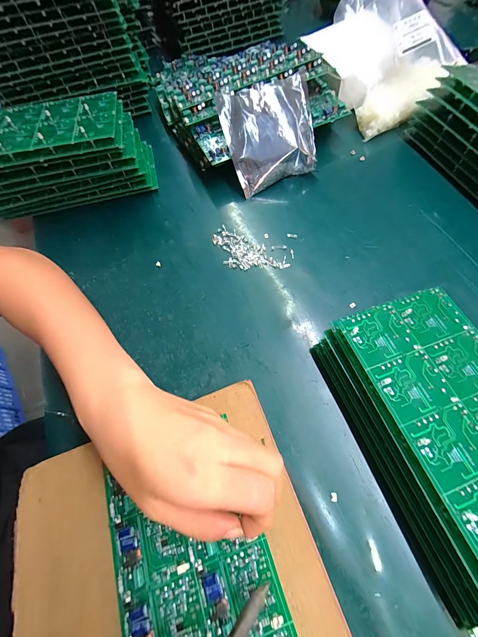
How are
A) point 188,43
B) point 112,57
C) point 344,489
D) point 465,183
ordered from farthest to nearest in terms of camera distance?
point 188,43, point 112,57, point 465,183, point 344,489

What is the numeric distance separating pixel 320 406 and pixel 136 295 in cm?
23.8

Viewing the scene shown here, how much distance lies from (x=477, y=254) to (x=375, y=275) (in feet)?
0.410

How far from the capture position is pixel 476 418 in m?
0.201

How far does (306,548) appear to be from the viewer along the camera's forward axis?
202 millimetres

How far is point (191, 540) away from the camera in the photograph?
198 millimetres

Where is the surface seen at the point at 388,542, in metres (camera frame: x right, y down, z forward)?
(0.114, 0.172, 0.211)

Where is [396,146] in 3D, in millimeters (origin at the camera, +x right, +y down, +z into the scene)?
(250, -273, 434)

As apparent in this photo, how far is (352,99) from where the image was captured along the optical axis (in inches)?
17.65

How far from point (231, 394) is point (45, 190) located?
35.4 centimetres

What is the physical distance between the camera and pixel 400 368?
218 mm

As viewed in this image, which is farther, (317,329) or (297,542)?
(317,329)

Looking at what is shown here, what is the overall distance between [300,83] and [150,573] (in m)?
0.547

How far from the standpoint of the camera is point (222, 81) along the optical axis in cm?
42.6

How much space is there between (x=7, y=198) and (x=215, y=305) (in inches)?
12.04

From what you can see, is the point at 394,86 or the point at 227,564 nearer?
the point at 227,564

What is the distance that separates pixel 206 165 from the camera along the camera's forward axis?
0.417 meters

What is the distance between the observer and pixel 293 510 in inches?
8.23

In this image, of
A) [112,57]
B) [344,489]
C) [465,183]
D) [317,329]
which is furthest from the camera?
[112,57]

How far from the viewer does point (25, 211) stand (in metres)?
0.383

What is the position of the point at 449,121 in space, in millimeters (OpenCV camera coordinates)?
(280, -263, 364)

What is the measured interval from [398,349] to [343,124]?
16.96 inches
